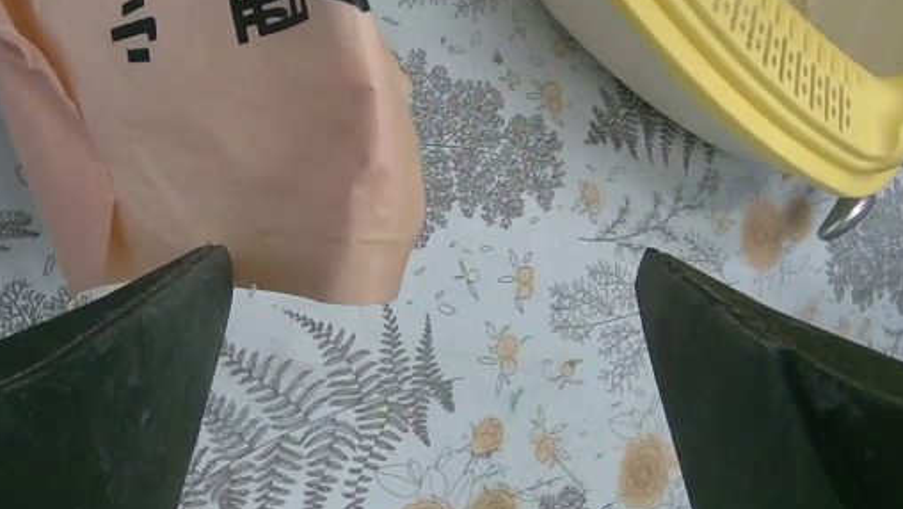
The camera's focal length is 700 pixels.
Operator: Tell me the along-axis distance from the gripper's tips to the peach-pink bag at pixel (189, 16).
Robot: 3.4 centimetres
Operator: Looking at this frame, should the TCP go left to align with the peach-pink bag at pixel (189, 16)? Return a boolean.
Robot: true
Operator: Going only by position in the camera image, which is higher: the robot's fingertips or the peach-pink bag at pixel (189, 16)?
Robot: the peach-pink bag at pixel (189, 16)
